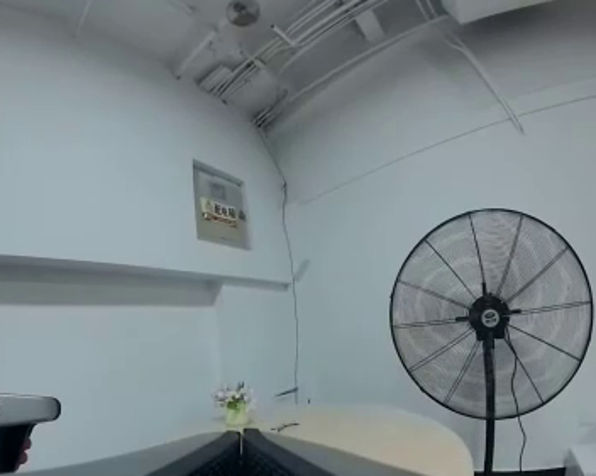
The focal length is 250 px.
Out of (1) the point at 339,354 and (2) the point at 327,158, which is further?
(2) the point at 327,158

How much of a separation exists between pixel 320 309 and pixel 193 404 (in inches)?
47.41

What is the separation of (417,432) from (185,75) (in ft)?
8.76

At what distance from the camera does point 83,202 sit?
0.94 meters

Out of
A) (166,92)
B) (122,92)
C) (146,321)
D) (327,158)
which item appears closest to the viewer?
(146,321)

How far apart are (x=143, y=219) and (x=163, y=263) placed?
25.4 centimetres

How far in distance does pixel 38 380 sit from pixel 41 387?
0.03 m

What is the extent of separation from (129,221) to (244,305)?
0.91 meters

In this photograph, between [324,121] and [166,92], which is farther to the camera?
[324,121]

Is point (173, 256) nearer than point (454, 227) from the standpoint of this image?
No

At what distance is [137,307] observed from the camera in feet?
3.68

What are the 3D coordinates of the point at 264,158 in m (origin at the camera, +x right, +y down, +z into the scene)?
(-0.298, -0.767, 2.491)

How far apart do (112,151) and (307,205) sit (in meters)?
1.54

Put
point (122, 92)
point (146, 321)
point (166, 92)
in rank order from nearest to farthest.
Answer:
point (146, 321) → point (122, 92) → point (166, 92)

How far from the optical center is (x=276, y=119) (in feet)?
8.69

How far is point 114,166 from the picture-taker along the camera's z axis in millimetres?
1143

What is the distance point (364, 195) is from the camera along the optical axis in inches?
79.39

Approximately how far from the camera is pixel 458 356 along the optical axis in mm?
950

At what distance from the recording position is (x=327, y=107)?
7.723 feet

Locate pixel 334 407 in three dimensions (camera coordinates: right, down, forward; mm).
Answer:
(191, 737, 989)

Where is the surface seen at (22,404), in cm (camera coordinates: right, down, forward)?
(-24.8, 13.6, 11.6)

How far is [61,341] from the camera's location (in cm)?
74.9

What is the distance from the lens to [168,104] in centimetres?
166.6
